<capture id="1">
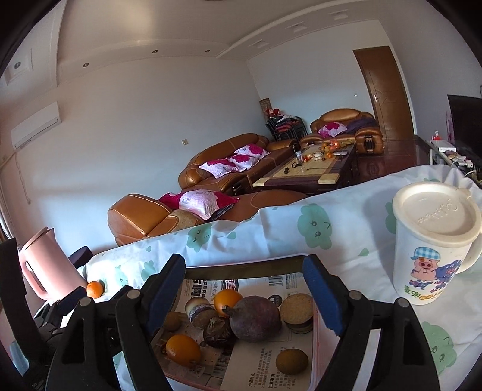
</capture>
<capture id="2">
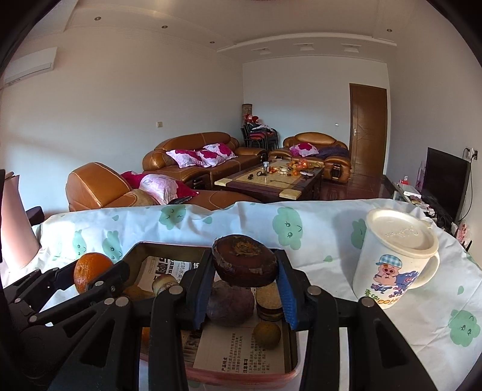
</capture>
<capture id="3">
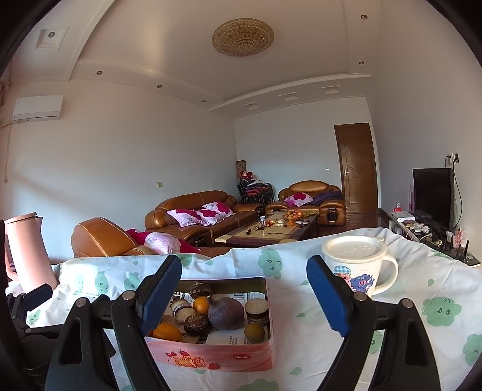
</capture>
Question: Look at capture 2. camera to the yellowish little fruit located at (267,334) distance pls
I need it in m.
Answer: Approximately 0.13 m.

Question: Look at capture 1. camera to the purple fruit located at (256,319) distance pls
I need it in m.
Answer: Depth: 0.14 m.

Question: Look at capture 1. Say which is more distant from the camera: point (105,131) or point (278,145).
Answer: Point (278,145).

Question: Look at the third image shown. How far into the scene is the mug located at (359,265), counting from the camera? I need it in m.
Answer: 0.18 m from the camera.

